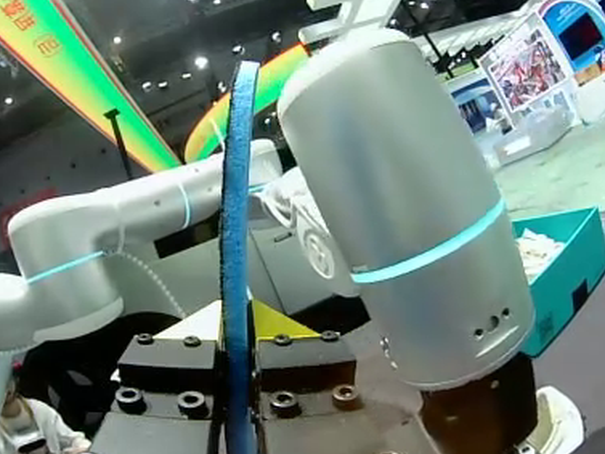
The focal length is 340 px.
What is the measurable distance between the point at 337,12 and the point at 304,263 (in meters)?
6.640

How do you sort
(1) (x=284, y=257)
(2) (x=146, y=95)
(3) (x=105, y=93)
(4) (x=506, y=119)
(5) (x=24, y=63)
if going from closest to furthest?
(1) (x=284, y=257), (5) (x=24, y=63), (3) (x=105, y=93), (4) (x=506, y=119), (2) (x=146, y=95)

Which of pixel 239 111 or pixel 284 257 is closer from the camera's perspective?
pixel 239 111

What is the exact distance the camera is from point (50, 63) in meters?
3.900

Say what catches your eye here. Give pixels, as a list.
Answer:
- blue strip [238, 212]

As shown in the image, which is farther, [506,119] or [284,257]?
[506,119]

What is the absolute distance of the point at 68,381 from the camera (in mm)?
2277

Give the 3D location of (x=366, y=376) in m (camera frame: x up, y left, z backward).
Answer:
(-0.340, -0.158, -0.719)

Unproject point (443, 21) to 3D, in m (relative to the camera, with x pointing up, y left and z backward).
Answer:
(5.164, -4.075, -7.342)

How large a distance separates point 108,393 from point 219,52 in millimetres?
6700

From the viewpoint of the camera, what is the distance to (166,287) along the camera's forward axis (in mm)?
2500

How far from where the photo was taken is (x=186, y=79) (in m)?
6.740

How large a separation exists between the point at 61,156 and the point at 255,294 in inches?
242.18

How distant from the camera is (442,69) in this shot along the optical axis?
7314 millimetres

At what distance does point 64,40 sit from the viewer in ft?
12.074

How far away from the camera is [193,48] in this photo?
6.117 meters

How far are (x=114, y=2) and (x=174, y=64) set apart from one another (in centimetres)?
211.9

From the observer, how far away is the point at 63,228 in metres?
0.345
